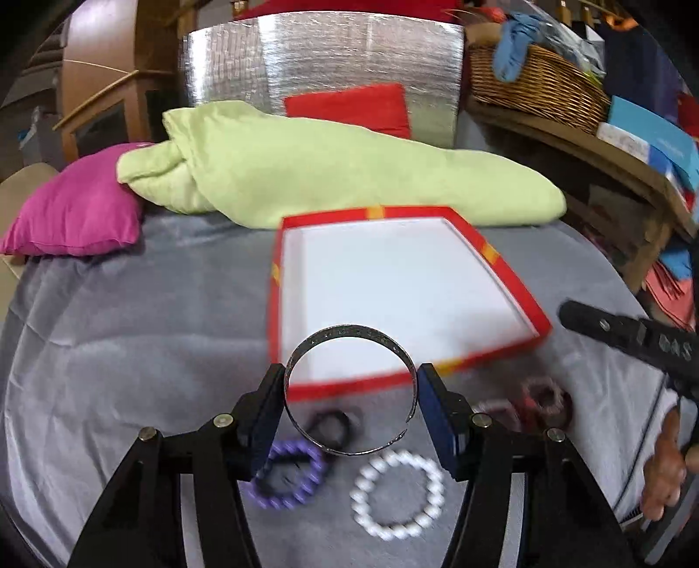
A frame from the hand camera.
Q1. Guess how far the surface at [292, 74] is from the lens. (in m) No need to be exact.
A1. 0.66

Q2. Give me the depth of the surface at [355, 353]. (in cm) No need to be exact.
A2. 24

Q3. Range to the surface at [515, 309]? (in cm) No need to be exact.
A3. 27

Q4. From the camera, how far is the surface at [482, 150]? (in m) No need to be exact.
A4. 0.90

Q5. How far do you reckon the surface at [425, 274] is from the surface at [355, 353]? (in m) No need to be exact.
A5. 0.14

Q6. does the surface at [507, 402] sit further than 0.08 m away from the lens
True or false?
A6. True.

